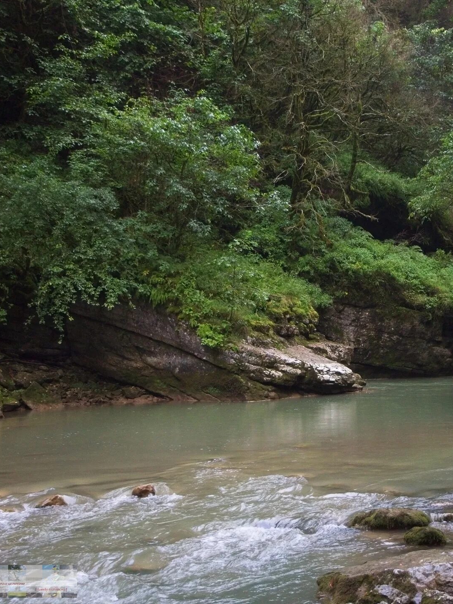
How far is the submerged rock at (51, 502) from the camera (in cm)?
637.9
